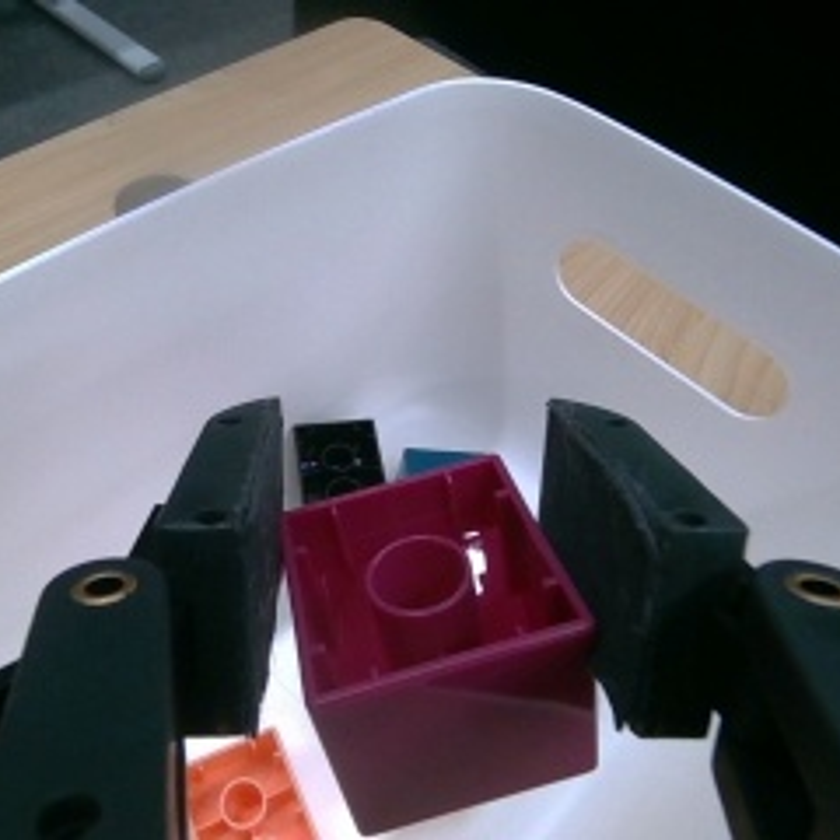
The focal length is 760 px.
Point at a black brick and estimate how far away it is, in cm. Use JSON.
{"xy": [344, 460], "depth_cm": 28.4}
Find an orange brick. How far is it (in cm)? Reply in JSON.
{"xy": [253, 792], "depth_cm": 22.9}
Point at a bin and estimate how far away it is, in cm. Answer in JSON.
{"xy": [33, 400], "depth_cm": 18.8}
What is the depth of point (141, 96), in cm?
158.0
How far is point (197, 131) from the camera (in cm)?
45.1
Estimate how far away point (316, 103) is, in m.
0.48
